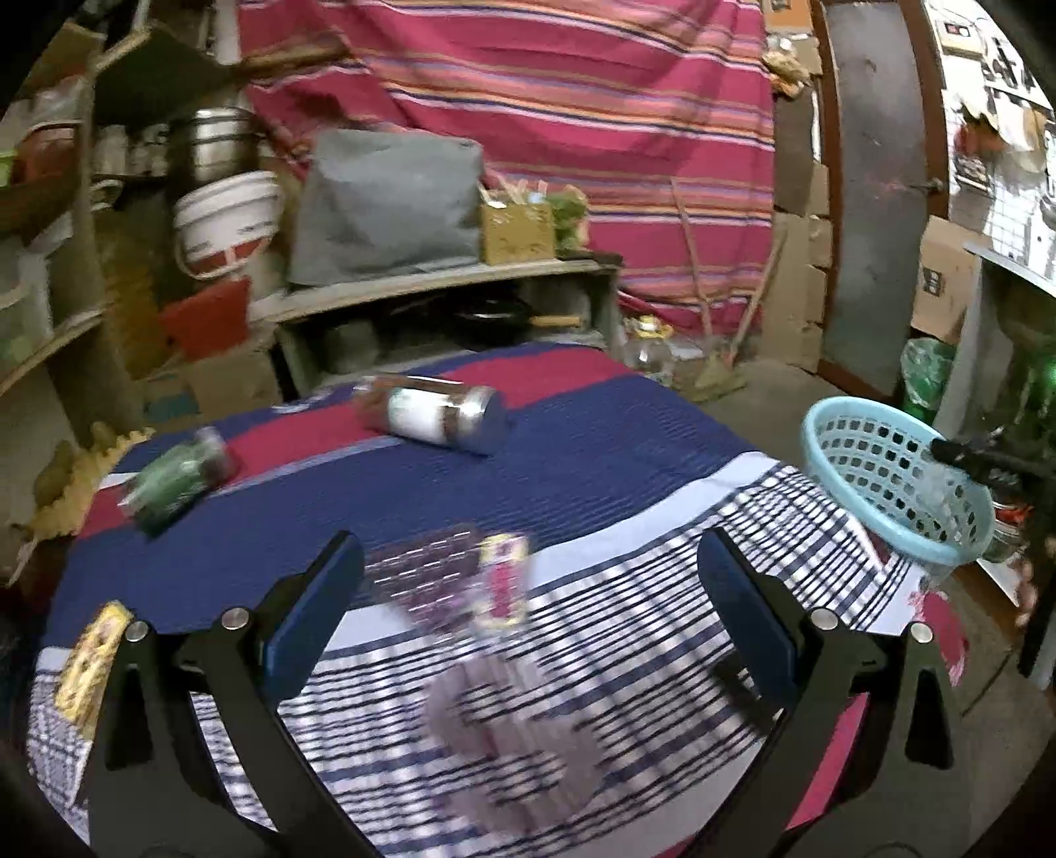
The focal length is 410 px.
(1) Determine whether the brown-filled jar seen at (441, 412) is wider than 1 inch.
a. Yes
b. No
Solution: a. Yes
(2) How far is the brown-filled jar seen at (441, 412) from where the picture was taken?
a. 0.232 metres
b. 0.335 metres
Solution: b. 0.335 metres
